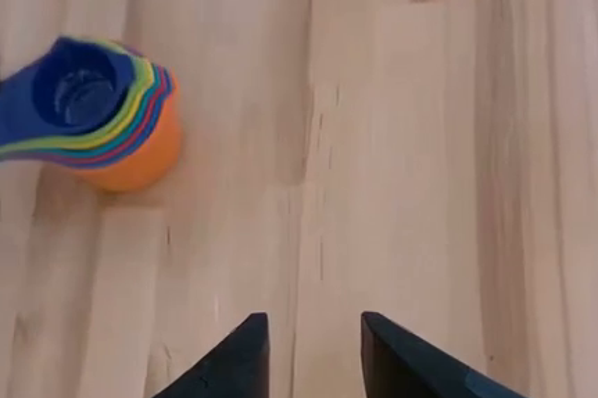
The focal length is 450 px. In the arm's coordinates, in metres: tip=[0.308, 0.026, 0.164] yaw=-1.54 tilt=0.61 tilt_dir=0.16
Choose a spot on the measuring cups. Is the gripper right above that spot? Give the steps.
Measuring cups: at (86, 114)
Going straight down, the gripper lands at: (318, 352)
Gap right in the picture ~ -0.125 m
Gap up in the picture ~ 0.126 m
Picture right, in the arm's axes = (cos(yaw), sin(yaw)) = (cos(-1.54), sin(-1.54)) = (0.031, -1.000)
Picture up, in the arm's axes = (-sin(yaw), cos(yaw)) = (1.000, 0.031)
Move = gap right * picture right + gap up * picture up = -0.125 * (0.031, -1.000) + 0.126 * (1.000, 0.031) = (0.122, 0.129) m
Goal = tip + move = (0.308, 0.026) + (0.122, 0.129) = (0.430, 0.155) m
Distance to move = sqrt(0.122**2 + 0.129**2) = 0.178 m
Lined up (within 0.02 m)? 0.178 >= 0.02, so no
